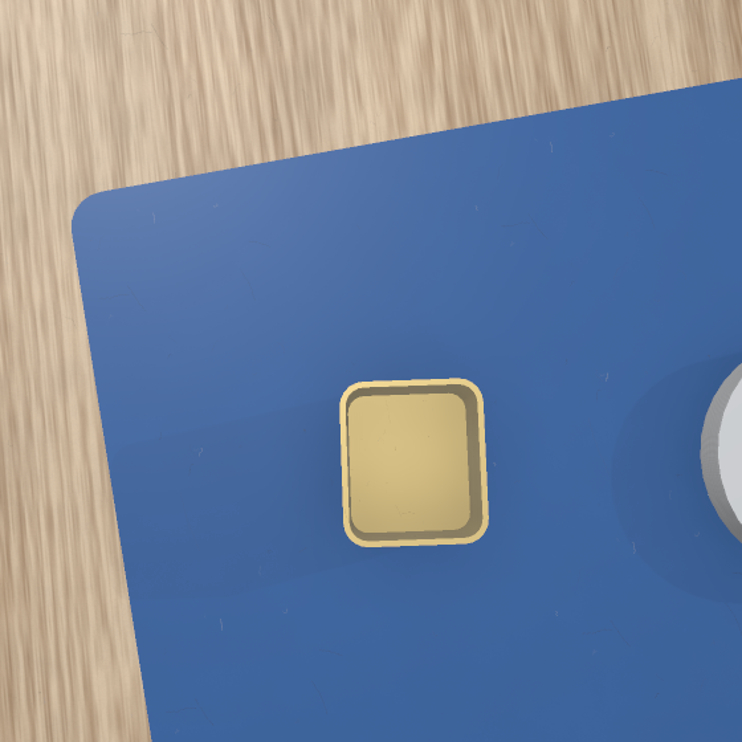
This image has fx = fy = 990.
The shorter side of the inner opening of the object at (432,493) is 2 inches.
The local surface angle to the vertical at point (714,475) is 1 degree.
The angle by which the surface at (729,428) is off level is 0 degrees.
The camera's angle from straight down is 6 degrees.
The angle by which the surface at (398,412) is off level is 0 degrees.
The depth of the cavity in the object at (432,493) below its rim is 2 inches.
